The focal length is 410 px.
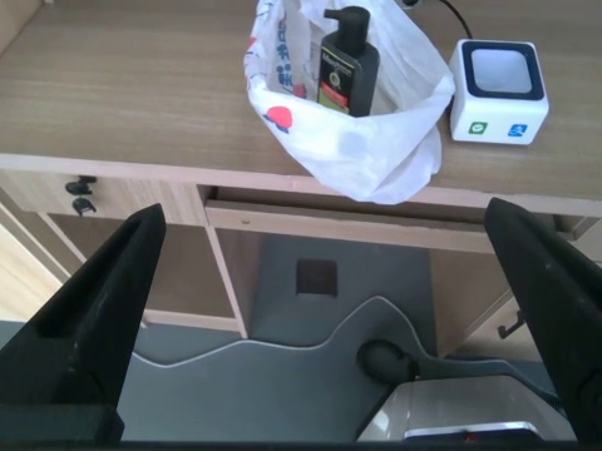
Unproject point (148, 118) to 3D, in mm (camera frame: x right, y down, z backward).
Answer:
(-193, -135, -512)

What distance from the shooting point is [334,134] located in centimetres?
39.0

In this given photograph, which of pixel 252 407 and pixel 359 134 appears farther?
pixel 252 407

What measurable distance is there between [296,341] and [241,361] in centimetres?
15.0

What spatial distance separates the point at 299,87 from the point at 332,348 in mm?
732

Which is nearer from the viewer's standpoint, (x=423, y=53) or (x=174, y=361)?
(x=423, y=53)

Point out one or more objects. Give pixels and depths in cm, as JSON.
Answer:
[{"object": "worktop", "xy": [109, 102], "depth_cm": 52.6}]

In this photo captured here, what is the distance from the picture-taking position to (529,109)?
0.466 meters

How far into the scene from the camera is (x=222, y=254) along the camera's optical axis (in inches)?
27.49

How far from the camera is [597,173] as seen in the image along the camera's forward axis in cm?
48.4

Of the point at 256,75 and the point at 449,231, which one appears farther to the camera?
the point at 449,231

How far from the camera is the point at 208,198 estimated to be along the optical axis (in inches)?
22.21

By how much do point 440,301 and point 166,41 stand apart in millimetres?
863

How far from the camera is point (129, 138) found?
0.492 meters

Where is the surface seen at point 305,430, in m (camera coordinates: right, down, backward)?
(0.009, 0.478, -0.947)

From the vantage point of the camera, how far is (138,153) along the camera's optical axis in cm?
47.8

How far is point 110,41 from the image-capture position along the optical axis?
0.599 m

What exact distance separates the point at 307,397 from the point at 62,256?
2.083 ft
